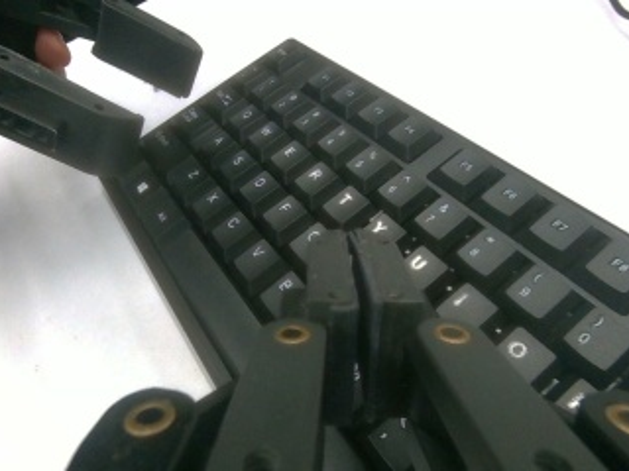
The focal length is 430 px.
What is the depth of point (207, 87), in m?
0.257
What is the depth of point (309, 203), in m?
0.165
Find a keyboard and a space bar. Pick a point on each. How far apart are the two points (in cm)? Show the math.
Keyboard: pixel (297, 156), depth ≈ 17.7 cm
Space bar: pixel (219, 309), depth ≈ 14.9 cm
Difference across the image ≈ 6.5 cm
Depth difference = 17.7 − 14.9 = 2.8 cm
Distance = √(difference across the image² + depth difference²) = √(6.5² + 2.8²) = 7.1 cm
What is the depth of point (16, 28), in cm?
16.7
